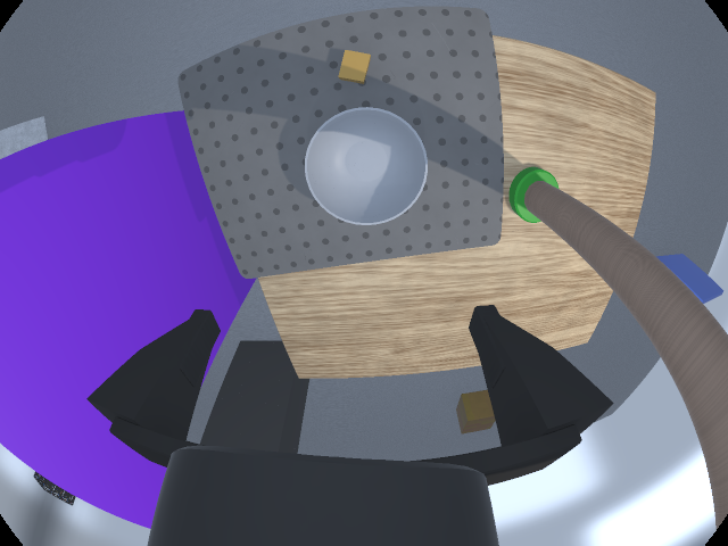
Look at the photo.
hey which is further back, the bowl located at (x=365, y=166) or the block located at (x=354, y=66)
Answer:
The bowl is deeper.
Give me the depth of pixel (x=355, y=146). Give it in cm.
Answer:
Roughly 34.1 cm from the viewpoint.
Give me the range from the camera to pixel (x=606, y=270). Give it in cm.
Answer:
Maybe 18.8 cm.
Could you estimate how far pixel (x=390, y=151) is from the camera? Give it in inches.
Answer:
About 13.5 in.
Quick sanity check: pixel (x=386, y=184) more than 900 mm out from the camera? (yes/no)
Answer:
no
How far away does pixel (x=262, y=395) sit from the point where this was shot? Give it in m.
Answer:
Close to 1.416 m.
